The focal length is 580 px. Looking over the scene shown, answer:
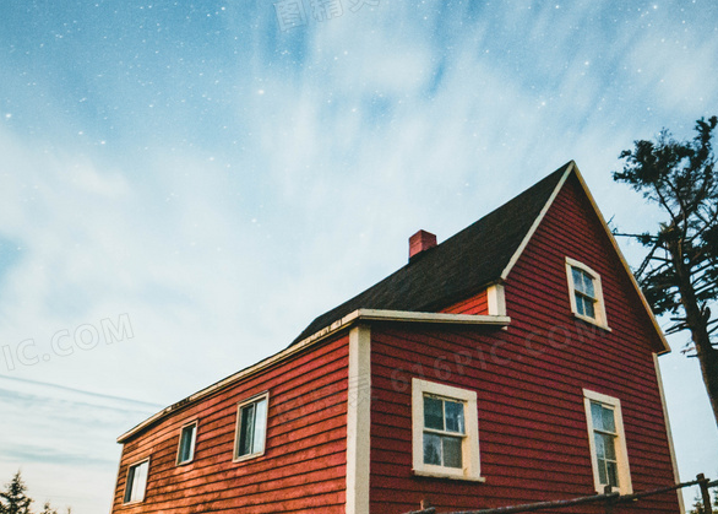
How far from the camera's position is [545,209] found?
12929mm

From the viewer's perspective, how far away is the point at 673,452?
13.5m

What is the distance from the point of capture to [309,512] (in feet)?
29.2

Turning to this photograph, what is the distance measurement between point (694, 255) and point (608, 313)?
587 cm

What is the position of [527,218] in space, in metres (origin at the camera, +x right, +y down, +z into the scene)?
(3.91, -0.81, 12.94)

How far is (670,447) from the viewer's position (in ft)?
44.3

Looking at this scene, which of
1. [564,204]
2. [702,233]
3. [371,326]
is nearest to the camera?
[371,326]

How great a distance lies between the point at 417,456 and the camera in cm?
892

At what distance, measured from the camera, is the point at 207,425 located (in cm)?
1323

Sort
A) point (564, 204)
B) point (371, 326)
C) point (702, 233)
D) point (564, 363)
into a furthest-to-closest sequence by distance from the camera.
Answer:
point (702, 233)
point (564, 204)
point (564, 363)
point (371, 326)

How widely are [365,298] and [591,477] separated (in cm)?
903

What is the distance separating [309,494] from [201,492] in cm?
458

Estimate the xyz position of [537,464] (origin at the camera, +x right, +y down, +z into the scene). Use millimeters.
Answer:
(3306, 3838, 10260)

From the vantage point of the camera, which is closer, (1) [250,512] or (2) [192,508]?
(1) [250,512]

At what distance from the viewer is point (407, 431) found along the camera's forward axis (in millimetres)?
9016

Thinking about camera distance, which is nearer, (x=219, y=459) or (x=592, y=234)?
(x=219, y=459)

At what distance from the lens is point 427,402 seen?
372 inches

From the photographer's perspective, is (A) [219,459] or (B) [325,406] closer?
(B) [325,406]

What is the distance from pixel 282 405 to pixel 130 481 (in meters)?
9.12

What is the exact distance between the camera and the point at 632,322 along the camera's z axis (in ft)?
47.7

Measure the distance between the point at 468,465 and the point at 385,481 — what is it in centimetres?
169

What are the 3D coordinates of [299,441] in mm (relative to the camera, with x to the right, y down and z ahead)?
(-924, 3097, 9747)

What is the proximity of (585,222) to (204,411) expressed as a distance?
10403mm
